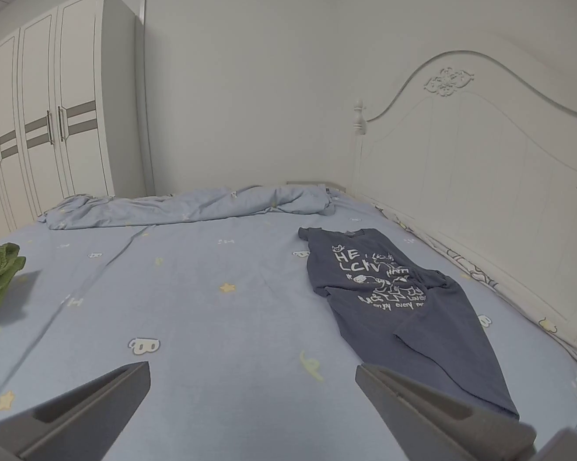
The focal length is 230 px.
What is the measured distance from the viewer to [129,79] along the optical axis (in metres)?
1.28

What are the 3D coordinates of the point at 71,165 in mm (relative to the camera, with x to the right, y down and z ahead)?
(-1403, -485, 1074)

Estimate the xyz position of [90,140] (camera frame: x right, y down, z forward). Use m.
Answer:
(-1.207, -0.619, 1.060)

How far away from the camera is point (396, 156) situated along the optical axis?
0.96 meters

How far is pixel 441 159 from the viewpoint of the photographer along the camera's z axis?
2.302 feet

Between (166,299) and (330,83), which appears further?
(330,83)

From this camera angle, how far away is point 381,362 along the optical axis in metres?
0.27

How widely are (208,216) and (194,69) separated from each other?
4.624 ft

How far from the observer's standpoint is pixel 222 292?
0.41 metres

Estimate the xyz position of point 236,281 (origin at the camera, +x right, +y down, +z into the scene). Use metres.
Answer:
(-0.107, 0.104, 0.454)

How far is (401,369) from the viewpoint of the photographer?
9.86 inches

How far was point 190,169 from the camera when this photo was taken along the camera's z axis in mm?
1725

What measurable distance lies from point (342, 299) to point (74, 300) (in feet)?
1.75

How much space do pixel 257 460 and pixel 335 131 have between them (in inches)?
79.61

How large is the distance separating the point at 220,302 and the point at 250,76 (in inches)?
70.28

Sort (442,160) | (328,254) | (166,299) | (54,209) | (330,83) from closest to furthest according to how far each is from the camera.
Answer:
(166,299), (328,254), (442,160), (54,209), (330,83)

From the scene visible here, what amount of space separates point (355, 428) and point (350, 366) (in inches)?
3.46

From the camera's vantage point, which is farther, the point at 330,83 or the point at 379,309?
the point at 330,83

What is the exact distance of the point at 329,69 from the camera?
5.426ft

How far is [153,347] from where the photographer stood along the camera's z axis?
0.861 ft

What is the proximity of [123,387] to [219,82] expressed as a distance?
1.97 m

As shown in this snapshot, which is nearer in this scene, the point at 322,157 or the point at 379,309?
the point at 379,309

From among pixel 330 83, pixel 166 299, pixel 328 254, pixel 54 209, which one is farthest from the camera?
pixel 330 83
